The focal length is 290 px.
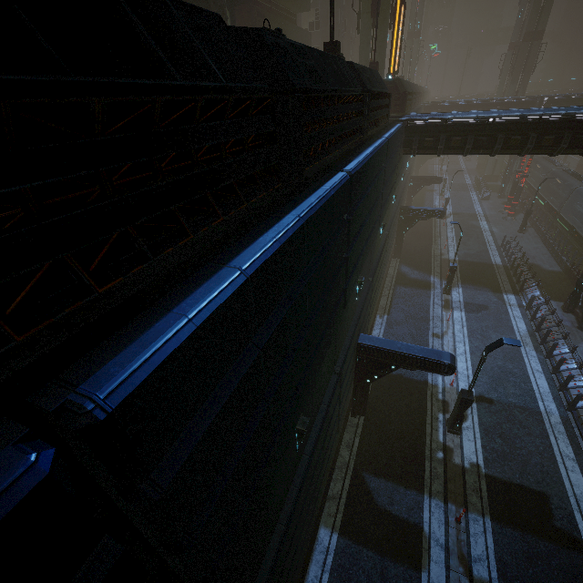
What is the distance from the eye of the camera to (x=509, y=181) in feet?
131

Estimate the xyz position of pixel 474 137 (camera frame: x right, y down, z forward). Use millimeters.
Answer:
(9442, -7983, 15070)

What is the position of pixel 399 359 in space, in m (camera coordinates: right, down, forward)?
(4.23, 2.66, 11.41)

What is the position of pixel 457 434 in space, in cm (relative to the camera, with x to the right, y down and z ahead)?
(756, 653, 1326)

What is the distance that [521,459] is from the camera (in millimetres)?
12312

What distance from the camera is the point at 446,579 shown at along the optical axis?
943 centimetres

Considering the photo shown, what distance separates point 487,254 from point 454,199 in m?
18.1

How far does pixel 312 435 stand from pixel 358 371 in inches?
217

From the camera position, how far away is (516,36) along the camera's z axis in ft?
152

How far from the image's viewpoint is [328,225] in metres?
4.99

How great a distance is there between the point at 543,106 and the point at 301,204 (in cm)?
4789

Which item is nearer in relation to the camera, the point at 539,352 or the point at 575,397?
the point at 575,397

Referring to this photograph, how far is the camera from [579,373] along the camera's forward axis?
14898 mm

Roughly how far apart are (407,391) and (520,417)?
5.05 m

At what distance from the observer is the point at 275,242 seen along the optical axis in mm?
3244

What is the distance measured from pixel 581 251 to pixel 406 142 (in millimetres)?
20937

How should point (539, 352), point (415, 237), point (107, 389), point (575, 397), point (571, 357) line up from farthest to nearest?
point (415, 237) > point (539, 352) > point (571, 357) > point (575, 397) > point (107, 389)

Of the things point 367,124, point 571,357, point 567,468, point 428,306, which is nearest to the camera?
point 367,124

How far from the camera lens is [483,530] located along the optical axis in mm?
10406

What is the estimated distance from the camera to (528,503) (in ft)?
36.1

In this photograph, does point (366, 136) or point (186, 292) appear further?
point (366, 136)

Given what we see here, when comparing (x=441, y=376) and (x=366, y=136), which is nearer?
(x=366, y=136)

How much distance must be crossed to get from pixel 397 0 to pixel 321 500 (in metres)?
27.5
